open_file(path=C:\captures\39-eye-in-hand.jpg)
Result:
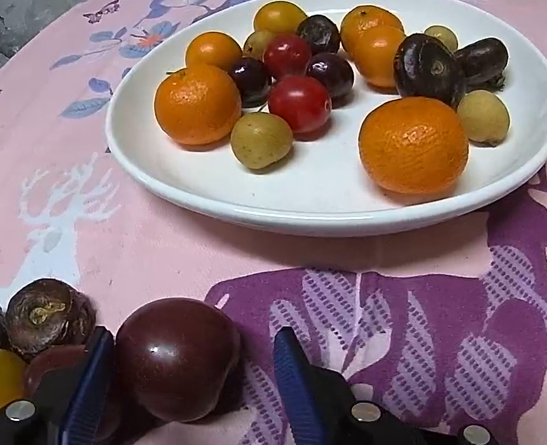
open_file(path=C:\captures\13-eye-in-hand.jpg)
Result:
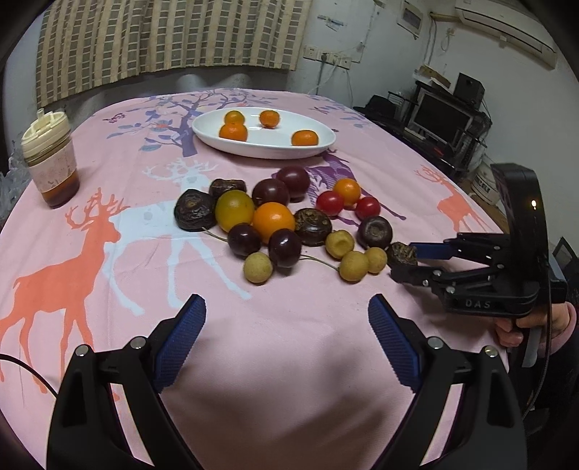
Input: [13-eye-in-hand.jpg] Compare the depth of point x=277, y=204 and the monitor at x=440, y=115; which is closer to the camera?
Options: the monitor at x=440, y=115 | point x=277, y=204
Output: point x=277, y=204
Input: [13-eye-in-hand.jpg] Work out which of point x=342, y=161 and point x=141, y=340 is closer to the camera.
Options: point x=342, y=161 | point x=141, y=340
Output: point x=141, y=340
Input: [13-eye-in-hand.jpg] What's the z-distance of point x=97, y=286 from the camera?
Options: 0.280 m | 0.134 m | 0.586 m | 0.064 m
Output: 0.134 m
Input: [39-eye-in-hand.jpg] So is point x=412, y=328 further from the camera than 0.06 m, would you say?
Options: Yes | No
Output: Yes
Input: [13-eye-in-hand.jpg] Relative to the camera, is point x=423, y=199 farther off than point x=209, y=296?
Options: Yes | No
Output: Yes
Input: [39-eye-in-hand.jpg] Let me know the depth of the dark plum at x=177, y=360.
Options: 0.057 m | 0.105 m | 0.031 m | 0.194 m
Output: 0.105 m
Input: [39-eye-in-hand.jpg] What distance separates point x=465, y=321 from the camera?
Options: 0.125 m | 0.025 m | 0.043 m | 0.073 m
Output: 0.125 m
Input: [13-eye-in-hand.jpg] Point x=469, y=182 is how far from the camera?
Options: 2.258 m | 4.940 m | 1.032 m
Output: 1.032 m
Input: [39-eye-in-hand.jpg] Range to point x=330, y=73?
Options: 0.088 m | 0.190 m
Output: 0.190 m
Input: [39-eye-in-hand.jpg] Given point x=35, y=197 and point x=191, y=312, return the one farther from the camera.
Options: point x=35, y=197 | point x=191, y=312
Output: point x=35, y=197
